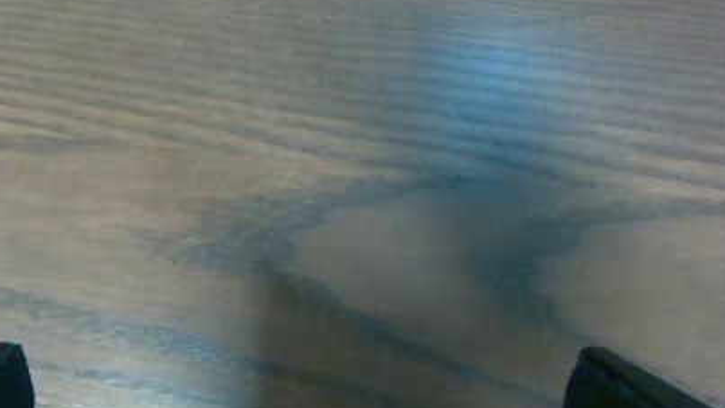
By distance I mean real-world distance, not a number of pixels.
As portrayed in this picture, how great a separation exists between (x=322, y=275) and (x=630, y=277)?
105 millimetres

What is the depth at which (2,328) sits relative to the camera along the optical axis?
0.647ft

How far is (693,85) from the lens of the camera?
0.785 ft

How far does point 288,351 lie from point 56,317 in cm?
8.4

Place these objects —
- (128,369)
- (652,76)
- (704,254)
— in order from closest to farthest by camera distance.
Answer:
(128,369) → (704,254) → (652,76)

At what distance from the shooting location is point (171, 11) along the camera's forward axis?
0.801ft

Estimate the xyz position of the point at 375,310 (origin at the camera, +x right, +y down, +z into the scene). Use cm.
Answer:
(0.4, 3.6, 20.6)

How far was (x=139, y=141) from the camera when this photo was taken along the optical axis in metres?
0.22

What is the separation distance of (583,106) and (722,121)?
5.0 centimetres

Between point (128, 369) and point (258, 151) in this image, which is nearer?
point (128, 369)

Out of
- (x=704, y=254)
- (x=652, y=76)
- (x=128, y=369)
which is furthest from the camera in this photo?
(x=652, y=76)

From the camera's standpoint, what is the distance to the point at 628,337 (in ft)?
0.68

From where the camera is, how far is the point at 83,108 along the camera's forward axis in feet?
0.74

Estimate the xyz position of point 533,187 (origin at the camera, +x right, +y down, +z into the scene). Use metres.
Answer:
(0.062, -0.006, 0.222)

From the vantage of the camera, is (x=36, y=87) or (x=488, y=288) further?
(x=36, y=87)

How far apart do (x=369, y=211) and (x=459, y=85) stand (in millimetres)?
64

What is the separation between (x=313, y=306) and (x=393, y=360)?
32 mm

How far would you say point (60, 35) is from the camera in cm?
23.9

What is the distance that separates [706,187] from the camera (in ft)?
0.74

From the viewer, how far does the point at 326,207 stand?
217mm

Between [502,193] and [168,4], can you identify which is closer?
[502,193]

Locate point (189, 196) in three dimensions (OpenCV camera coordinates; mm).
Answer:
(-66, -3, 216)

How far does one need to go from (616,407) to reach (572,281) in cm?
13.0
